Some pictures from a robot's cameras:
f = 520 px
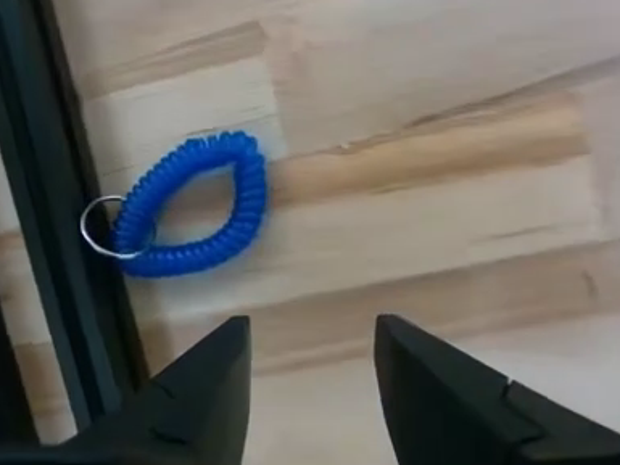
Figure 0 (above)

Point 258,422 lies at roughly 0.177 m from the camera.
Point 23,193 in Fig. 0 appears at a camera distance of 0.158 m.
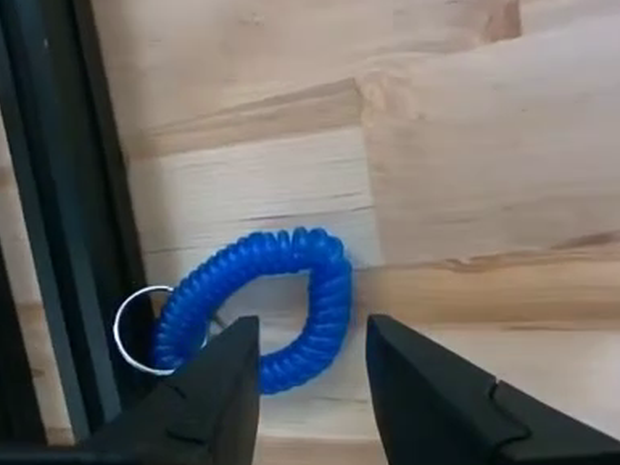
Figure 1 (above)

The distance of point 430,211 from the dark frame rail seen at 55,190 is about 0.092 m.
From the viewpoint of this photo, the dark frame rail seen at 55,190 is 0.128 m away.
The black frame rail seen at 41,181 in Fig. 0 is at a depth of 0.159 m.
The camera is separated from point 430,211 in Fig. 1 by 0.119 m.
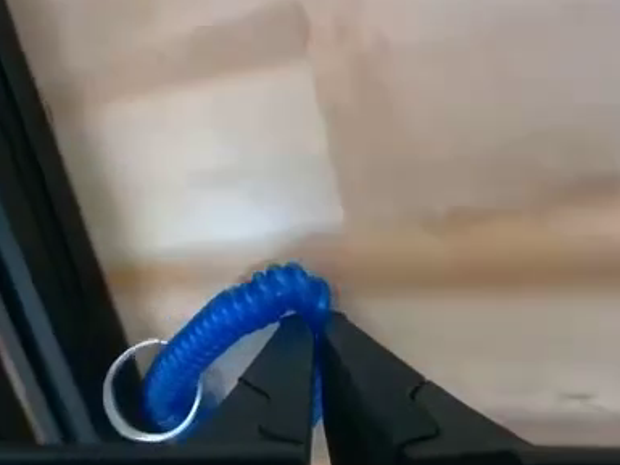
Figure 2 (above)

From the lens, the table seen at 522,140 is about 0.092 m away.
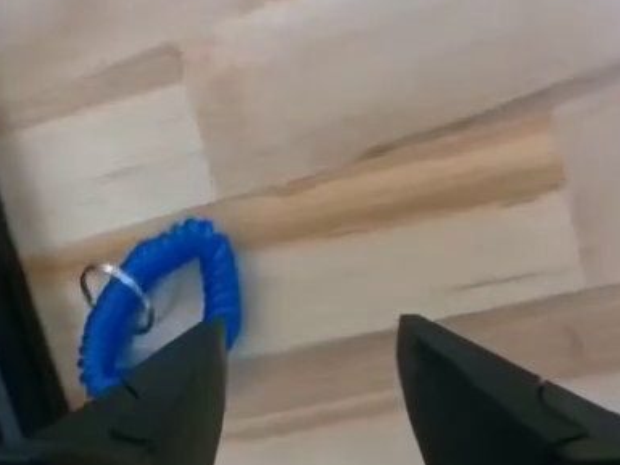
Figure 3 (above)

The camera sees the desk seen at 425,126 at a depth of 0.129 m.
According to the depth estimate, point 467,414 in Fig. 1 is 0.067 m from the camera.
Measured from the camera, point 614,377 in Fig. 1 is 0.112 m away.
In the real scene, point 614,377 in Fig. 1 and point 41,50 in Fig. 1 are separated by 0.148 m, point to point.
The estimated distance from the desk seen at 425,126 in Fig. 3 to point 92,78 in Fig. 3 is 0.091 m.
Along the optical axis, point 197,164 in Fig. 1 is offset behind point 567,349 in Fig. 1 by 0.021 m.
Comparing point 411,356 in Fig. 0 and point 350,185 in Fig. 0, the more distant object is point 350,185 in Fig. 0.
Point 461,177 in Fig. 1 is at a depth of 0.116 m.
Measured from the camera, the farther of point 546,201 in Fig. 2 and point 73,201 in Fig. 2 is point 73,201 in Fig. 2.
